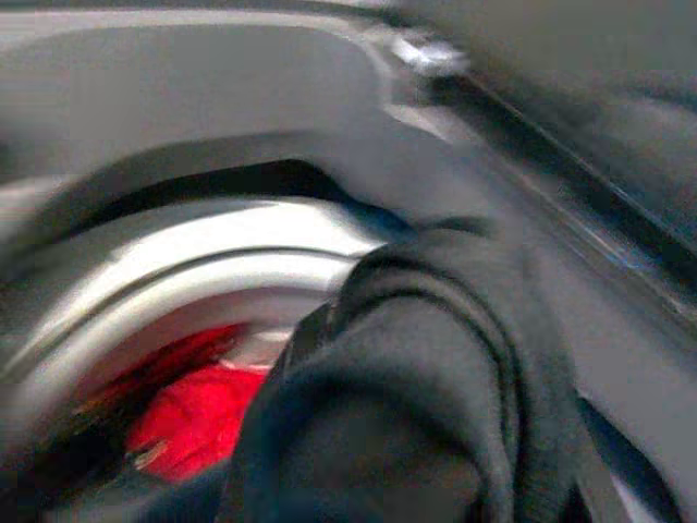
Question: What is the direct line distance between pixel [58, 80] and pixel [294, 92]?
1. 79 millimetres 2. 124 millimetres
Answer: 2.

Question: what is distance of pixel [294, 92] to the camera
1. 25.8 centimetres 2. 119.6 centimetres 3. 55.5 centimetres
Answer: 1.

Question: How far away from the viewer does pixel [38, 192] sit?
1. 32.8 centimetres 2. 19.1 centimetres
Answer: 2.

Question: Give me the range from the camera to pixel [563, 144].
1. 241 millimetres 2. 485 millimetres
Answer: 1.

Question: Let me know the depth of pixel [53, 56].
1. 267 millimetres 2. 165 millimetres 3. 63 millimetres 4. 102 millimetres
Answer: 2.

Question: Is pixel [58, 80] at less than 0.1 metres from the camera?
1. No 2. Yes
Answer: 1.

